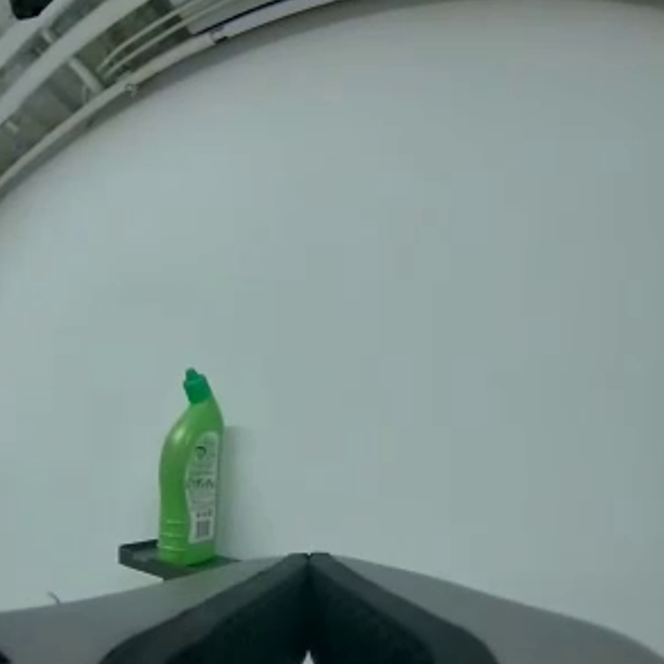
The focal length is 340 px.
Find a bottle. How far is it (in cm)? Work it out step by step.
Location: (189, 467)
Endpoints: (159, 466), (218, 470)
Apparent span = √((218 − 159)² + (470 − 466)²) = 59 px
True span ≈ 7.1 cm
Depth = focal length × true span / apparent span = 340 × 7.1 / 59 = 40.9 cm
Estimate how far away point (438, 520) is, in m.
0.338
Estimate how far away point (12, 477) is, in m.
0.639
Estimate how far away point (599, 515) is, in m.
0.276
